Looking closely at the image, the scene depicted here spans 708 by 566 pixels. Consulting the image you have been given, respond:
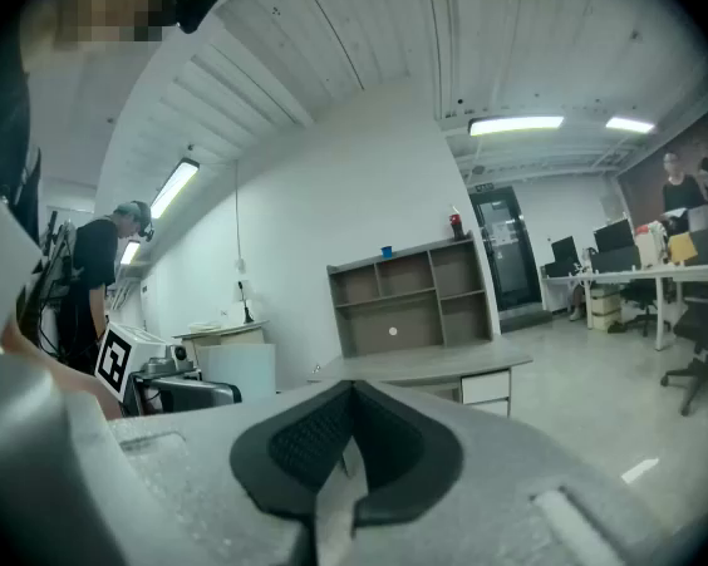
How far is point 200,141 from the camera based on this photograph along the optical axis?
4.297 feet

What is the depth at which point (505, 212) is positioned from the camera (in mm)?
3091

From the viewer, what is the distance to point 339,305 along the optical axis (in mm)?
1152

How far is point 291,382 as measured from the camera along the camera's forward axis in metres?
1.429

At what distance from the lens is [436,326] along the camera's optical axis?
3.529ft

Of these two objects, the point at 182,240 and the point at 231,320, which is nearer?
the point at 231,320

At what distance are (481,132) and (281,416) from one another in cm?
243.1

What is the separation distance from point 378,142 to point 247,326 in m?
1.607

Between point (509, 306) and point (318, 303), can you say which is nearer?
point (318, 303)

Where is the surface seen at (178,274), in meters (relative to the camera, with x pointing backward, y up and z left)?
(-2.192, 0.137, 2.584)

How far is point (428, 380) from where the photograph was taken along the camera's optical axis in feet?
2.234

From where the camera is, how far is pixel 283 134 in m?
1.543

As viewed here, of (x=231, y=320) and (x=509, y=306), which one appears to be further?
(x=509, y=306)

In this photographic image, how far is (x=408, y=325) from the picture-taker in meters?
1.134

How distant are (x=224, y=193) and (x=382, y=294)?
2.132m

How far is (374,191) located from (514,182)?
3891mm

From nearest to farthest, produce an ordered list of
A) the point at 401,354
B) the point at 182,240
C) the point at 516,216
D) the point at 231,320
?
the point at 401,354, the point at 231,320, the point at 182,240, the point at 516,216

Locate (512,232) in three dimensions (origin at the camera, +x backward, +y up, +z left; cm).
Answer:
(-305.2, 100.8, -315.9)

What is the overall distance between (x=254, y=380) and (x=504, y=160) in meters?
3.770

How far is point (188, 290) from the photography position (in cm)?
205.2

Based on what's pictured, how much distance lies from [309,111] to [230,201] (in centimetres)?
123.9

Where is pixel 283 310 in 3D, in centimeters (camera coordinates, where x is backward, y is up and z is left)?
(-146.5, -22.4, 57.5)

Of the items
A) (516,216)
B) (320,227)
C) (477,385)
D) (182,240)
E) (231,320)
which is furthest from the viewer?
(516,216)
